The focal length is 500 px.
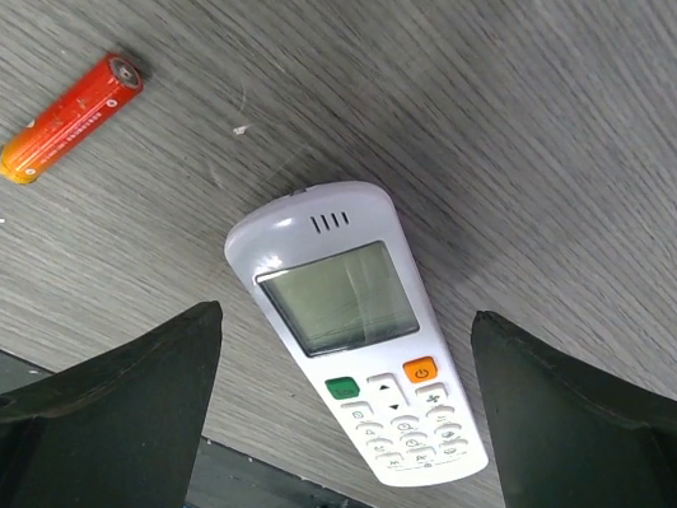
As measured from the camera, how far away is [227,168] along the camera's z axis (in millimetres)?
135

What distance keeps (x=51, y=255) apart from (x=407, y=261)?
0.354 feet

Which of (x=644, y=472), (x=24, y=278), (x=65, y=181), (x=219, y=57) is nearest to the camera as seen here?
(x=644, y=472)

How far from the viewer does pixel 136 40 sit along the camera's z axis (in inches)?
4.49

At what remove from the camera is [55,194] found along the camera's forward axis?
5.49 inches

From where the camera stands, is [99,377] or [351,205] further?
[351,205]

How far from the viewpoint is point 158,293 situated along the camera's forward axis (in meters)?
0.164

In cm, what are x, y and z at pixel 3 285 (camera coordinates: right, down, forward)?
(-10.7, 1.0, 16.1)

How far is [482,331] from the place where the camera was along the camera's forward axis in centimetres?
13.2

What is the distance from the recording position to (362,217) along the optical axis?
4.75 inches

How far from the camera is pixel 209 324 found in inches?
5.36

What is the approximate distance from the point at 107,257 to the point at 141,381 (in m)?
0.073

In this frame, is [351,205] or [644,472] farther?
[351,205]

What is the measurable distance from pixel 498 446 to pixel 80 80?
0.427ft

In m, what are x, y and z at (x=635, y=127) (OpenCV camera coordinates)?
(0.078, -0.033, 0.127)

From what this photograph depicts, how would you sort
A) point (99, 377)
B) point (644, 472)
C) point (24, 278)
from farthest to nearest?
point (24, 278)
point (99, 377)
point (644, 472)

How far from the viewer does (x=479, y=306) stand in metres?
0.169

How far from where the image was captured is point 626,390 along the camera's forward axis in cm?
8.3

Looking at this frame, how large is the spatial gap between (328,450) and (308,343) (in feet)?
0.326

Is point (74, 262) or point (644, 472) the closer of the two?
point (644, 472)

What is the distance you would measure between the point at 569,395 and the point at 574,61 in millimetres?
81

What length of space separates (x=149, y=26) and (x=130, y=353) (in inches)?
2.83

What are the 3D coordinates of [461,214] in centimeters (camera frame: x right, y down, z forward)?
(3.6, -1.2, 14.5)
